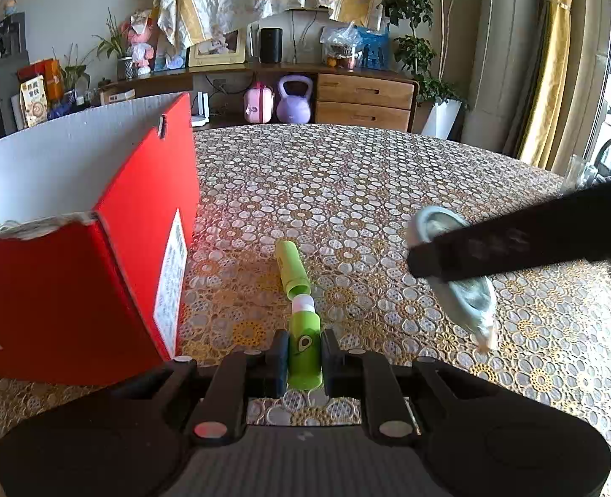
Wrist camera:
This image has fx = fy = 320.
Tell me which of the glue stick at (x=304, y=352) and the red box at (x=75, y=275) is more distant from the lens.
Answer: That's the glue stick.
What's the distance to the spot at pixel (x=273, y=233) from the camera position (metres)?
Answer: Close to 0.265 m.
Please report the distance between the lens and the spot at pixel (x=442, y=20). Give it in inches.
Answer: 49.4 in, roughly.
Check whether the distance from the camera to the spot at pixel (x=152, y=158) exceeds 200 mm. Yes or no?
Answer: No.
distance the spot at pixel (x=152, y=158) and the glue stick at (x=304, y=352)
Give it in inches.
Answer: About 4.7 in.
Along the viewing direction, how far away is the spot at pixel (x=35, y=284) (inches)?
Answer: Maybe 3.3 in.
